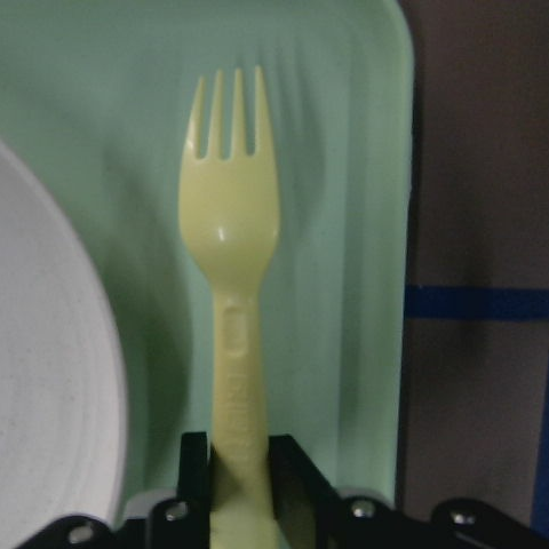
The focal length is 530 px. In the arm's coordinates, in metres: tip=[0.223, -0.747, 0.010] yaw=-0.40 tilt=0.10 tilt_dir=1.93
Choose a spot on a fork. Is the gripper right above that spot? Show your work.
Fork: pixel (229, 195)
Spot straight below the gripper: (242, 467)
Gap right in the picture ≈ -0.003 m
Gap up in the picture ≈ 0.081 m
Picture right, in the arm's axes = (cos(yaw), sin(yaw)) = (cos(-0.40), sin(-0.40)) = (0.921, -0.389)
Picture up, in the arm's axes = (-sin(yaw), cos(yaw)) = (0.389, 0.921)
Move = gap right * picture right + gap up * picture up = -0.003 * (0.921, -0.389) + 0.081 * (0.389, 0.921) = (0.029, 0.076) m
Goal = tip + move = (0.223, -0.747) + (0.029, 0.076) = (0.252, -0.671) m
Length of the move = sqrt(0.029^2 + 0.076^2) = 0.081 m
Lined up (within 0.02 m)? 0.081 >= 0.02, so no
